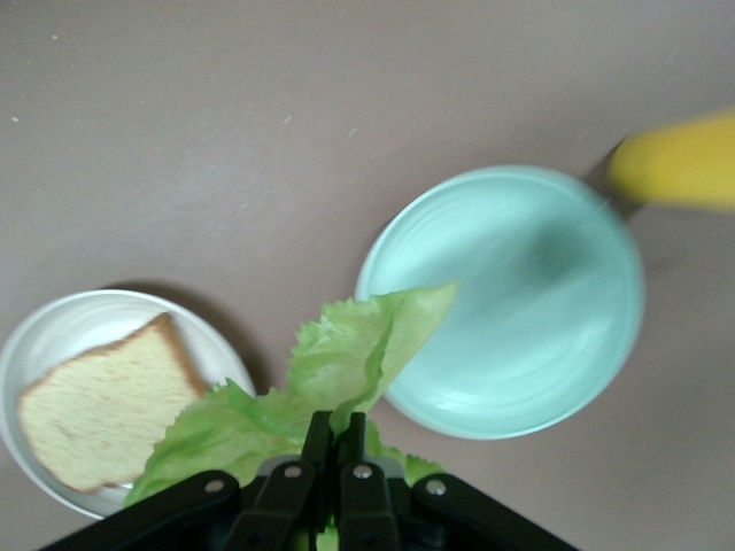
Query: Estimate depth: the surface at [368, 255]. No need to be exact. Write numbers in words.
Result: Thirteen inches.
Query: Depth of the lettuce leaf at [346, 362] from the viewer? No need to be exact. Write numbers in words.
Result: Six inches.
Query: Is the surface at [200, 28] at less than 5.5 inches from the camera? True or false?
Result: False.
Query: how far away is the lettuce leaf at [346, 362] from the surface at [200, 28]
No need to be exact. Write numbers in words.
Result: Eleven inches.
